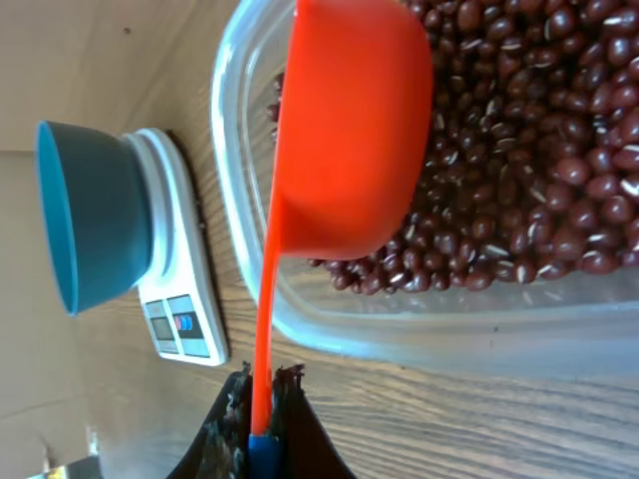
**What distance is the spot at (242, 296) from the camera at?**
32 cm

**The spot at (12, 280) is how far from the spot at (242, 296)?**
91 cm

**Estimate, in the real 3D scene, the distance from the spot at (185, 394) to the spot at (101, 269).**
20 cm

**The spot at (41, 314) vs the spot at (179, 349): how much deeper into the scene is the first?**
58 cm

